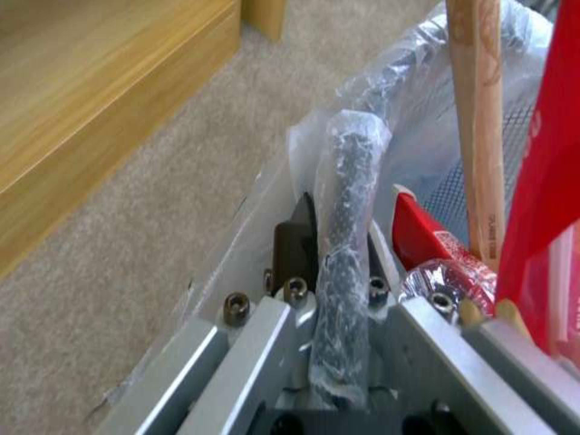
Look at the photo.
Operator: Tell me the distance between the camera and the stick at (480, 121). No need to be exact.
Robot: ~11 centimeters
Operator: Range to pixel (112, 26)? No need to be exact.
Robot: ~46 centimeters
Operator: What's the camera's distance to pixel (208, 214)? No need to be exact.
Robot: ~46 centimeters
